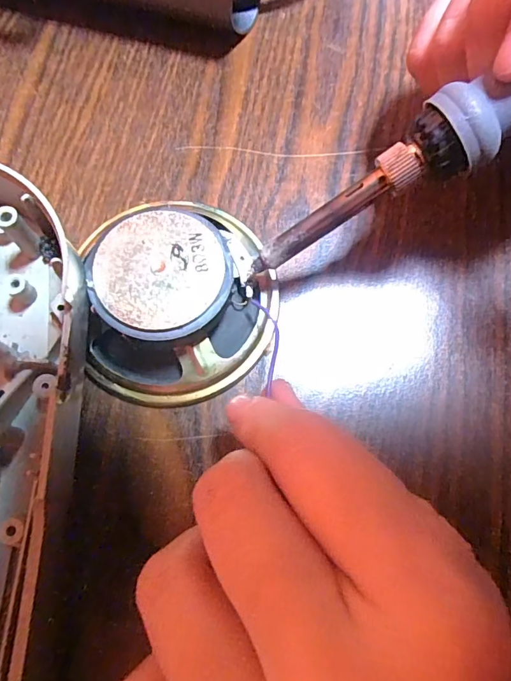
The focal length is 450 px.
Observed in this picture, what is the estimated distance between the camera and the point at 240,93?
187 mm

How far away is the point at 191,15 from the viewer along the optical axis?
184mm

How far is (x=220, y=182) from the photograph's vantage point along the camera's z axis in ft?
0.57

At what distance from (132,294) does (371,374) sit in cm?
8.3

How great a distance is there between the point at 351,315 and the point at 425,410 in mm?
41

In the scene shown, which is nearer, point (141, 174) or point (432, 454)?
point (432, 454)

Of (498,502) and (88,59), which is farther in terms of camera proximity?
(88,59)

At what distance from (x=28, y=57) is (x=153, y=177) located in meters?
0.08

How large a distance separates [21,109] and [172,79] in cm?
6.1

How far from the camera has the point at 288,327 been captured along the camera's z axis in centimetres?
15.7

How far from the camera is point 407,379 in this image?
0.501 feet

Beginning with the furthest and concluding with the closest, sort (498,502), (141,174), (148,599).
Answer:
(141,174) > (498,502) > (148,599)

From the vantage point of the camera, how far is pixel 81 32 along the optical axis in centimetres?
19.2

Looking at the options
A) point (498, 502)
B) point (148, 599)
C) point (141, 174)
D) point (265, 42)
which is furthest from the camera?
point (265, 42)

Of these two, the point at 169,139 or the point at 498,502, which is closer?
the point at 498,502

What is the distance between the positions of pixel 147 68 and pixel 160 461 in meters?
0.16

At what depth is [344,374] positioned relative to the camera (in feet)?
0.51

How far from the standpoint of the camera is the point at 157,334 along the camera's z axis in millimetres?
130

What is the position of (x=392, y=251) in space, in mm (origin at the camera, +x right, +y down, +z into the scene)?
(51, -33, 166)

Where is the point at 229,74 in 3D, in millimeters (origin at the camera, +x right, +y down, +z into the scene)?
(-11, -112, 189)

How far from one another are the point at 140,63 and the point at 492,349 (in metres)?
0.18

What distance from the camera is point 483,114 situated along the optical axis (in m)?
0.11

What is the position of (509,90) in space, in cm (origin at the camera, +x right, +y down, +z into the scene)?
(6.4, -6.3, 11.3)
